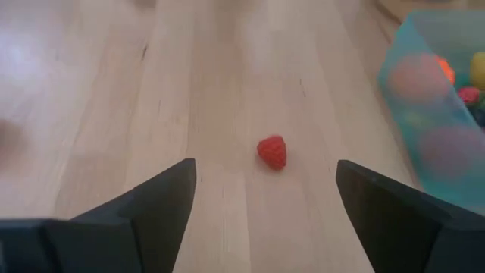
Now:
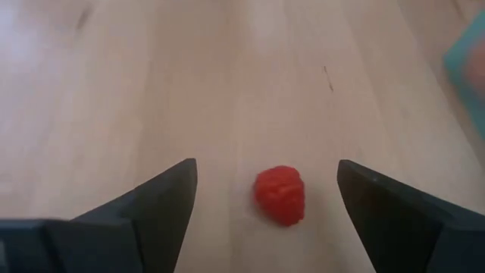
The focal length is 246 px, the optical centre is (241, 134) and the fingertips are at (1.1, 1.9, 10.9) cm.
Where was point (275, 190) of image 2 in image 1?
[269, 146]
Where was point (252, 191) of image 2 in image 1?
[256, 150]
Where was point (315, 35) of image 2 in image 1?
[294, 59]
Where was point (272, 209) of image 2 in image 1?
[268, 158]
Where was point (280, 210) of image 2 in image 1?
[272, 158]
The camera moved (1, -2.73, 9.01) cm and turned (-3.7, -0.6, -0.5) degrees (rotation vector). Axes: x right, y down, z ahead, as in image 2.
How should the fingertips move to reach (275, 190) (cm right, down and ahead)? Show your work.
Same point in image 1: (269, 146)
Lens distortion: small
Without the rotation = (269, 146) rotated by (3.7, 0.6, 0.5) degrees = (272, 130)
Shift in y = 130 - 190 = -60 px
Pixels from centre = 130 - 134 = -4 px
Depth = (focal length * move down - pixels from centre * move ahead) / shift = (246 * (-2.73) - (-4) * 9.01) / (-60) = (-671.58 - (-36.04)) / (-60) = -635.54 / (-60) = 10.6 cm
Right of the camera = (x - centre x) * depth / focal length = (275 - 241) * 10.6 / 246 = 1.5 cm
Down from the camera = (y - centre y) * depth / focal length = (190 - 134) * 10.6 / 246 = 2.4 cm
From the fingertips = (right, down, depth) - fingertips = (1.5, 2.4, 10.6) - (1.1, 1.9, 10.9) = (0.4, 0.5, -0.3) cm
Between the fingers? yes
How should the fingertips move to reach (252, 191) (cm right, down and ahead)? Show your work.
Same point in image 1: (256, 150)
Lens distortion: small
Without the rotation = (256, 150) rotated by (3.7, 0.6, 0.5) degrees = (258, 134)
Shift in y = 134 - 191 = -57 px
Pixels from centre = 134 - 134 = 0 px
Depth = (focal length * move down - pixels from centre * move ahead) / shift = (246 * (-2.73) - 0 * 9.01) / (-57) = (-671.58 - 0) / (-57) = -671.58 / (-57) = 11.8 cm
Right of the camera = (x - centre x) * depth / focal length = (252 - 241) * 11.8 / 246 = 0.5 cm
Down from the camera = (y - centre y) * depth / focal length = (191 - 134) * 11.8 / 246 = 2.7 cm
From the fingertips = (right, down, depth) - fingertips = (0.5, 2.7, 11.8) - (1.1, 1.9, 10.9) = (-0.6, 0.8, 0.9) cm
Between the fingers? maybe
